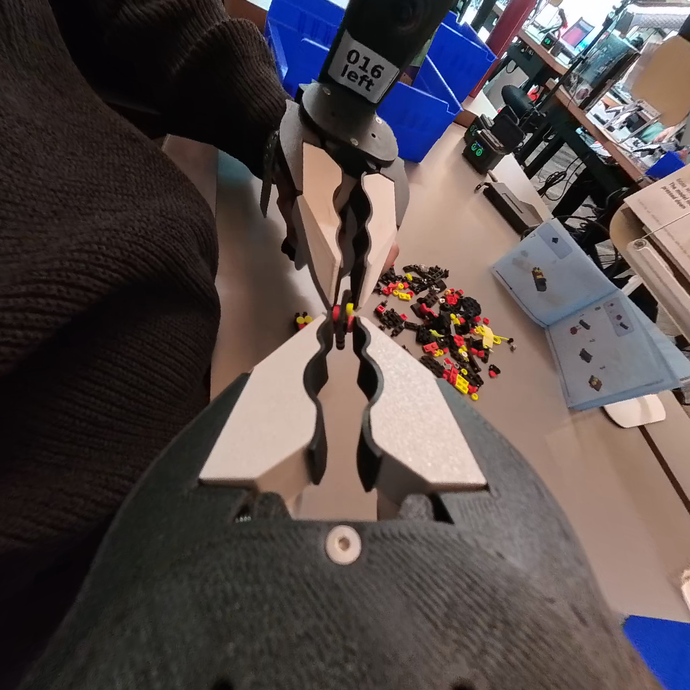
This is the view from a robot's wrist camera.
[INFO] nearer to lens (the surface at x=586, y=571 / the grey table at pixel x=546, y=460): The surface at x=586, y=571.
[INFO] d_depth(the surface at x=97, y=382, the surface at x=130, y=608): 10.6 centimeters.
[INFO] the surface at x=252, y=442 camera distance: 7.2 centimeters.
